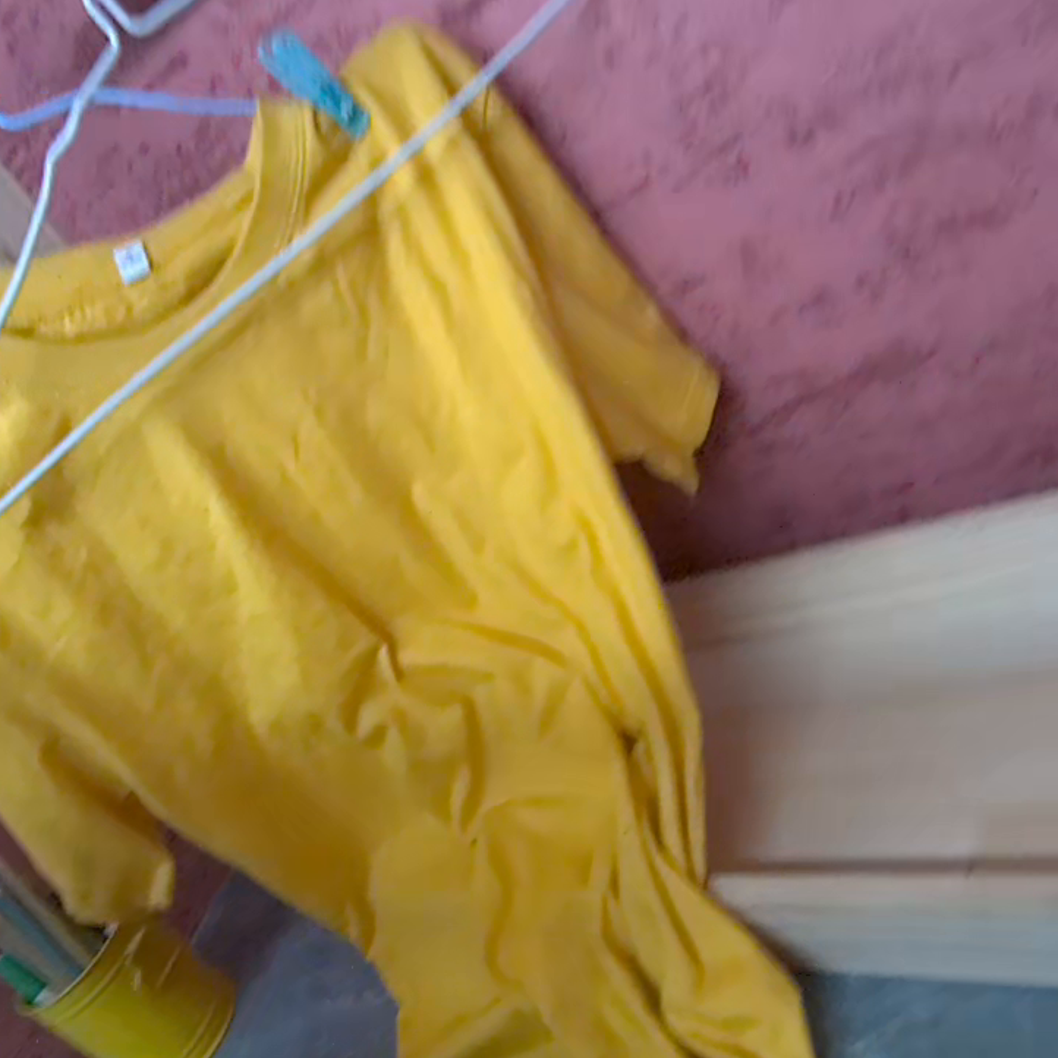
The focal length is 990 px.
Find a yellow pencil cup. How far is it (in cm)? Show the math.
Location: (141, 997)
Edges: (90, 965), (211, 1052)
Size in pixels = √((211 - 90)² + (1052 - 965)²) = 149 px
Real size ≈ 10.8 cm
Distance = focal length × real size / size in pixels = 990 × 10.8 / 149 = 71.8 cm
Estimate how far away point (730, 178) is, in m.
0.53
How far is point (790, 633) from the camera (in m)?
0.64
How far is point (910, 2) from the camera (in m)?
0.45
